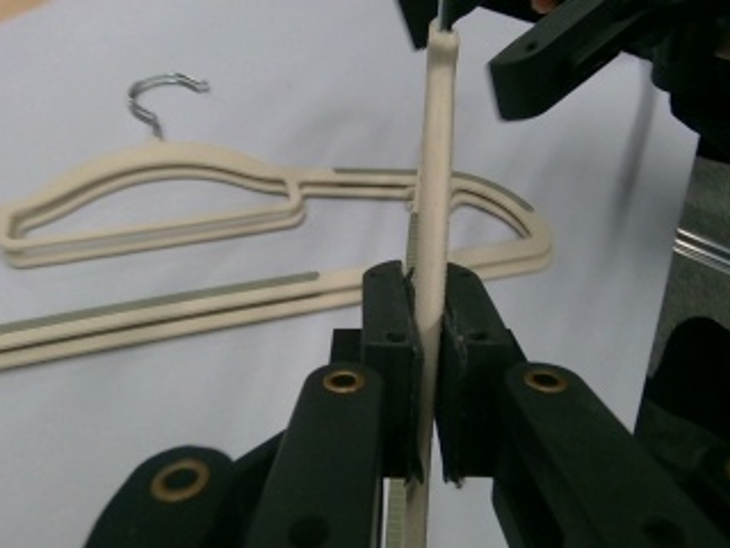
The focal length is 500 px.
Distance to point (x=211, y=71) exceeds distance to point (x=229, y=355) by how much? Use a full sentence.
Point (x=211, y=71) is more remote from the camera than point (x=229, y=355) by 13.1 cm.

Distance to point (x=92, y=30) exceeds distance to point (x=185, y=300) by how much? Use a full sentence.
Point (x=92, y=30) is more remote from the camera than point (x=185, y=300) by 13.7 cm.

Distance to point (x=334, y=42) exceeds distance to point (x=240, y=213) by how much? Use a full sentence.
Point (x=334, y=42) is more remote from the camera than point (x=240, y=213) by 11.9 cm.

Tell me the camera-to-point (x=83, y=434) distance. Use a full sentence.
In this image, the depth of point (x=83, y=434) is roughly 20.2 cm.

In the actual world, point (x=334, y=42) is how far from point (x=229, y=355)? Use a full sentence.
In the real scene, point (x=334, y=42) and point (x=229, y=355) are separated by 28.4 cm, point to point.

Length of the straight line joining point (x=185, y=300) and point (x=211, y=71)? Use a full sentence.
The real-world distance between point (x=185, y=300) and point (x=211, y=71) is approximately 20.1 cm.

